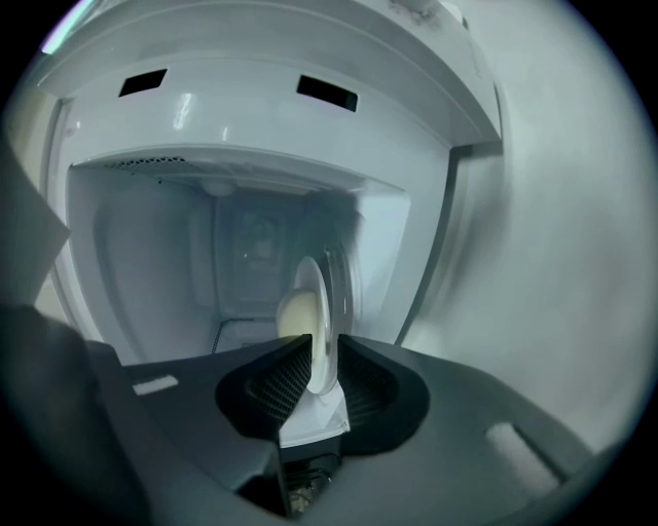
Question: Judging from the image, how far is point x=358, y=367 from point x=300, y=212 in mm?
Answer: approx. 292 millimeters

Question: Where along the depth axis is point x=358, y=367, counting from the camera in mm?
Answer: approx. 78 millimeters

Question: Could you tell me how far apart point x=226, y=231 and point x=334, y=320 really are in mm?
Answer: approx. 288 millimeters

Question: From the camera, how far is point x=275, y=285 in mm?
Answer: approx. 342 millimeters

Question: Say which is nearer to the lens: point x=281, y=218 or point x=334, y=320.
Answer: point x=334, y=320

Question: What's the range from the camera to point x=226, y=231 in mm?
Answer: approx. 284 millimeters

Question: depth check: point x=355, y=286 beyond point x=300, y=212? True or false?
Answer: false

